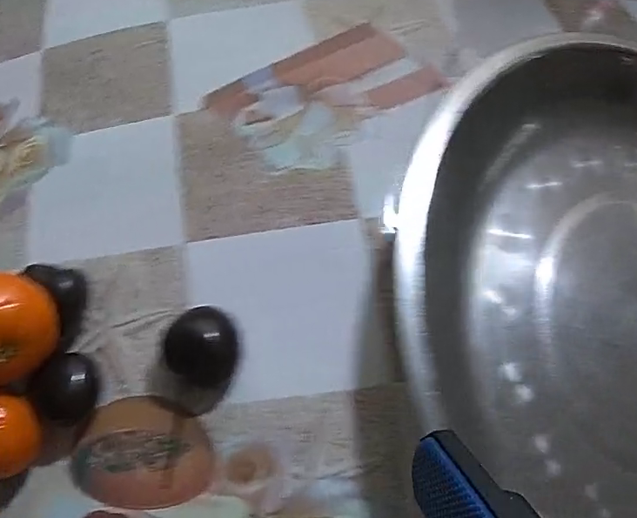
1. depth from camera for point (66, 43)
About 23.1 cm
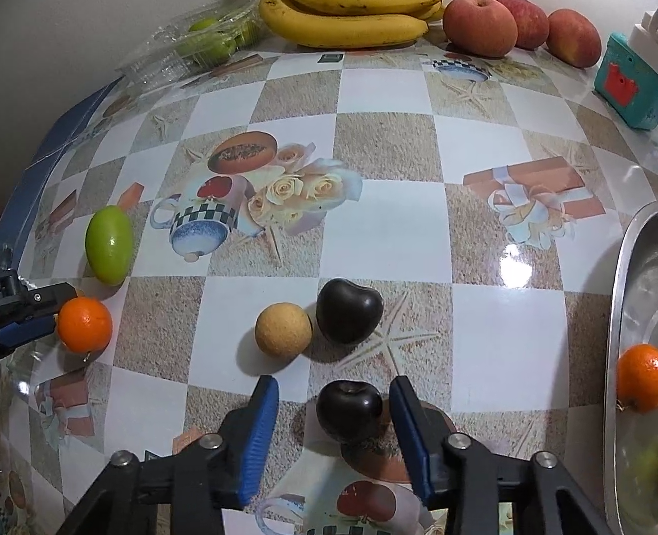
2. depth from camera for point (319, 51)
About 24.2 cm
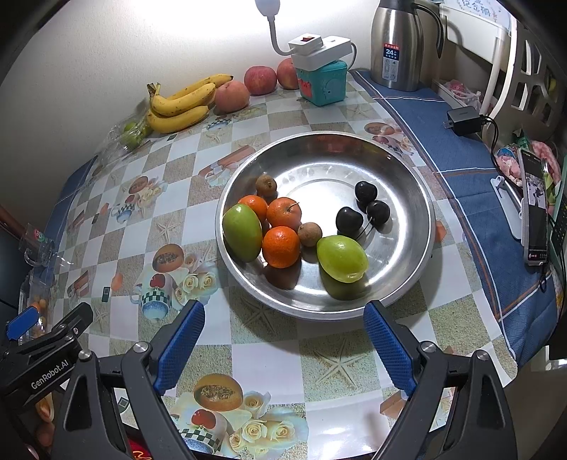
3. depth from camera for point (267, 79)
About 36.1 cm
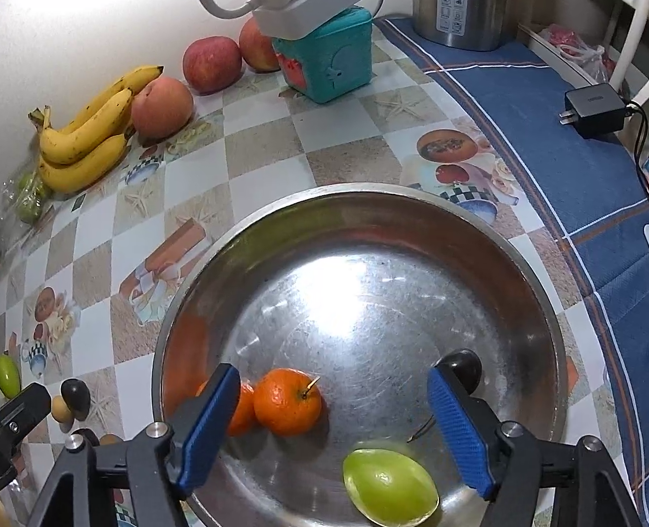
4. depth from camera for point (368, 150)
About 23.0 cm
